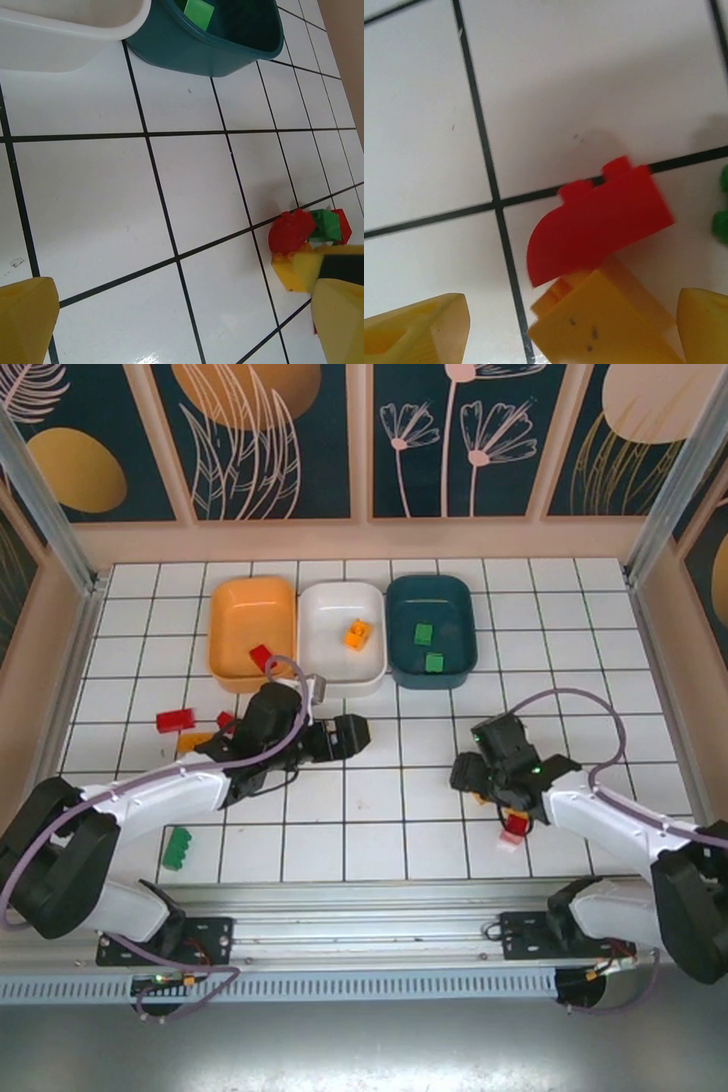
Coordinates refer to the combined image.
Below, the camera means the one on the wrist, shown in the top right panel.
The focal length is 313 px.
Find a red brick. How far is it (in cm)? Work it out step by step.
Pixel: (600, 225)
Opposite edges: (526, 254), (657, 186)
Apparent size = √((657 - 526)² + (254 - 186)²) = 148 px
True size ≈ 4.6 cm
Depth = focal length · true size / apparent size = 313 · 4.6 / 148 = 9.7 cm
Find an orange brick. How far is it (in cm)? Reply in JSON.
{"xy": [604, 332], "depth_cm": 9.2}
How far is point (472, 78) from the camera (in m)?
0.135
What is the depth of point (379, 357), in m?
0.058
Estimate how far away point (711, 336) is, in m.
0.072
